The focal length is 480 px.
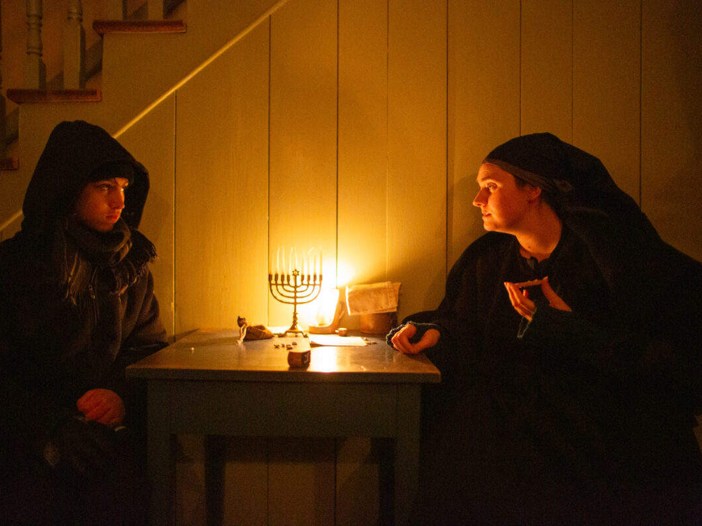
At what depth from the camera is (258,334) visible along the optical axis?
1.69 metres

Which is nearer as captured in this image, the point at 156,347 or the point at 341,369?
the point at 341,369

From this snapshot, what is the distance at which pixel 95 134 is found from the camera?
4.87 feet

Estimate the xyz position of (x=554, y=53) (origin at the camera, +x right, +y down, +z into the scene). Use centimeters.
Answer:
(83, -85, 196)

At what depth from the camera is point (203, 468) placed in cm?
190

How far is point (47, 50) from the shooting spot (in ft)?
7.66

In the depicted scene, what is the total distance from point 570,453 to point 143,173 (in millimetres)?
1601

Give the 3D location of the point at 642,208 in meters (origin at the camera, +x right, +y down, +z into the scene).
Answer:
(1.17, -0.22, 1.95)

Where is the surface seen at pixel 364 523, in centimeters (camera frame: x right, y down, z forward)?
(5, 107, 195)

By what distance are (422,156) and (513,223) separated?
0.55 metres

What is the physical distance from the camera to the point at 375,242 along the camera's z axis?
1969mm

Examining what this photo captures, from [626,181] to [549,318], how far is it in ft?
3.22

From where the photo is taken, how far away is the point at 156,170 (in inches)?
76.4

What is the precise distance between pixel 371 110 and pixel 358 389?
3.88 feet

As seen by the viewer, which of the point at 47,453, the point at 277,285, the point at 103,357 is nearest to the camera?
the point at 47,453

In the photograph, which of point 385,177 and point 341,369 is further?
point 385,177

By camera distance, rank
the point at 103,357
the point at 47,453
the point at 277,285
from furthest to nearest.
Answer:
the point at 277,285
the point at 103,357
the point at 47,453

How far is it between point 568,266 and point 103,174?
1495mm

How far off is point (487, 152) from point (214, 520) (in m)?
1.84

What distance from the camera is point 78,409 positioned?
1.35 metres

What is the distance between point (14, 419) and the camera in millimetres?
1226

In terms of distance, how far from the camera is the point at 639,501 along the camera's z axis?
120 centimetres

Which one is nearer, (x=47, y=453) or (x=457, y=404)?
(x=47, y=453)
